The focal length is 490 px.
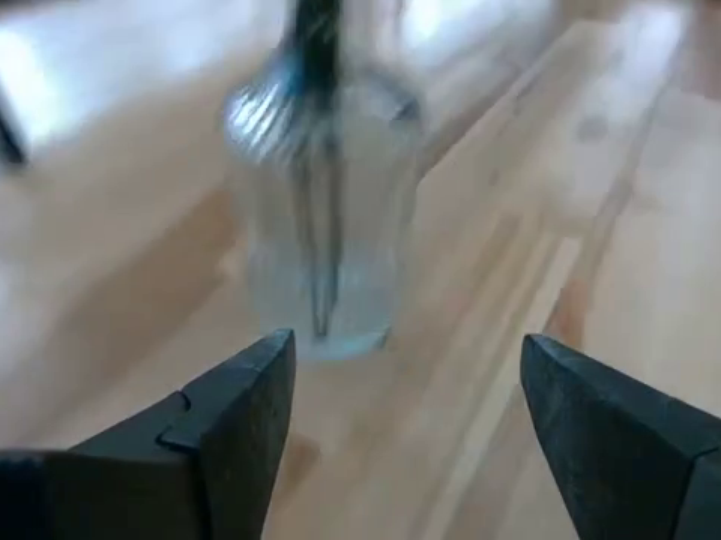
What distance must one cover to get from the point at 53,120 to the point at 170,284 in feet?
0.53

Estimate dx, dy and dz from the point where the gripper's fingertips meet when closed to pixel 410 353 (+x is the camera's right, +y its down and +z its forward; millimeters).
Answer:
(7, 12, 76)

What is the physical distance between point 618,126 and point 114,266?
0.30m

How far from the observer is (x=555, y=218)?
243 mm

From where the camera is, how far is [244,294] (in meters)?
0.20

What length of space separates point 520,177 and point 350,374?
15.4 centimetres

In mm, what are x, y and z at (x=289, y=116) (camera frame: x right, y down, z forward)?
(-18, -39, 126)

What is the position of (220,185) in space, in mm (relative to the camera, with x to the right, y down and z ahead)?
(-72, -44, 252)

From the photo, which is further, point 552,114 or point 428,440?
point 552,114

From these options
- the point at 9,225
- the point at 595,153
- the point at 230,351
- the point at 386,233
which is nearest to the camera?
the point at 386,233

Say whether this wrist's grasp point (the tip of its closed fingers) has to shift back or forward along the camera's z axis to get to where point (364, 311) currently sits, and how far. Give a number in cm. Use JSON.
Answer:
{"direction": "forward", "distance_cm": 5.9}

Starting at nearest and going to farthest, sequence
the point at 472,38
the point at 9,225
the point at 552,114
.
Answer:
the point at 9,225, the point at 552,114, the point at 472,38

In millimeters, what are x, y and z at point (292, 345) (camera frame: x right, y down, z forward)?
(-14, 16, 102)

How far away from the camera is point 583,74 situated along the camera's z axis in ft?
1.18

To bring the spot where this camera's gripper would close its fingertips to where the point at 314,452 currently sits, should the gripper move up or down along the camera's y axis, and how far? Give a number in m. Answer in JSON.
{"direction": "down", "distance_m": 0.039}

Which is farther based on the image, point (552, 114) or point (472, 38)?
point (472, 38)

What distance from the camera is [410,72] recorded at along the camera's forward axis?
1.146ft

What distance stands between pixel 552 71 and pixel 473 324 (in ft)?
0.84

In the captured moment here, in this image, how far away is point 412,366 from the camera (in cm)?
18.1

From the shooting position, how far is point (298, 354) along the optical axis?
18.0 centimetres

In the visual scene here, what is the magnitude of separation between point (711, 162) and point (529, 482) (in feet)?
0.79

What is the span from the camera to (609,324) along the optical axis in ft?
0.65

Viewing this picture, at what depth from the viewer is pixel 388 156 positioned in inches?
5.26

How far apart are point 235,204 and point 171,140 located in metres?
0.07

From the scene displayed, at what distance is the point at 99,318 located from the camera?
0.19 m

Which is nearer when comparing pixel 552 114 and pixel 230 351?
pixel 230 351

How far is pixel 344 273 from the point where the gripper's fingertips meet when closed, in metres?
0.05
